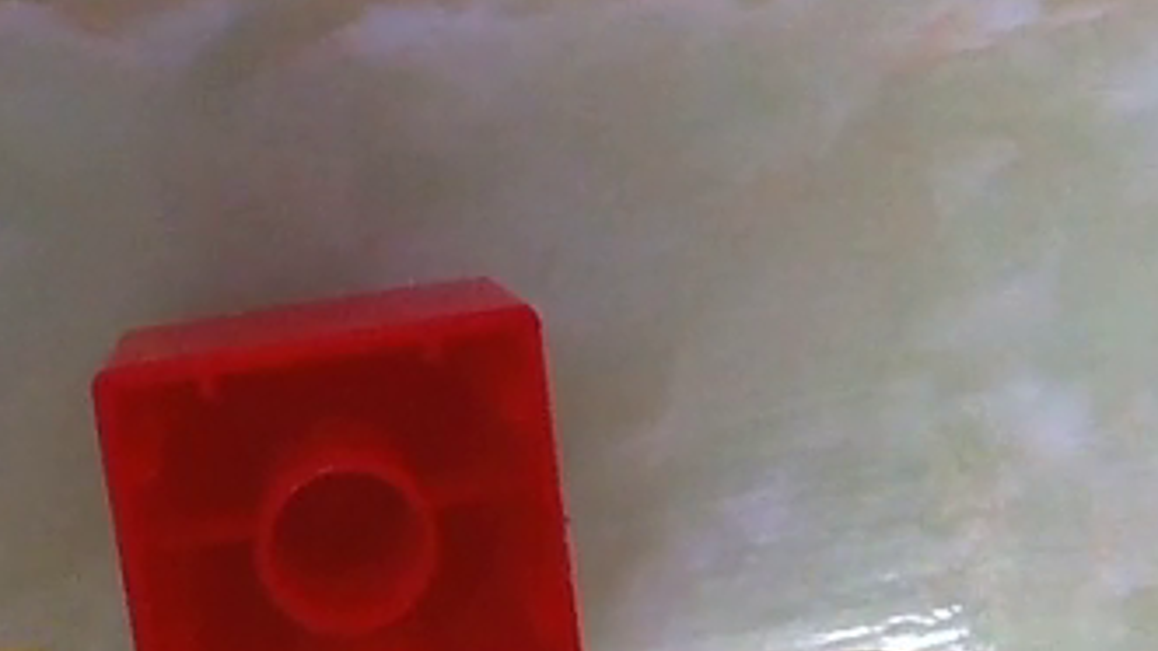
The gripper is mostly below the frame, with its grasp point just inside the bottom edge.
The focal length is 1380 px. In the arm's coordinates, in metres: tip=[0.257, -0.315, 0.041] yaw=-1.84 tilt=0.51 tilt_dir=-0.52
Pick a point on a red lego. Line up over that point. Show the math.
Red lego: at (327, 470)
Going straight down, the gripper lands at: (422, 612)
Offset right in the image ≈ -0.007 m
Offset up in the image ≈ 0.011 m
Image right, in the arm's axes = (cos(yaw), sin(yaw)) = (cos(-1.84), sin(-1.84)) = (-0.266, -0.964)
Image up, in the arm's axes = (-sin(yaw), cos(yaw)) = (0.964, -0.266)
Move = offset right × image right + offset up × image up = -0.007 × (-0.266, -0.964) + 0.011 × (0.964, -0.266) = (0.012, 0.004) m
Goal = tip + move = (0.257, -0.315) + (0.012, 0.004) = (0.269, -0.311) m
Length of the move = √(0.012² + 0.004²) = 0.013 m
Lined up already (within 0.02 m)? 0.013 < 0.02, so yes
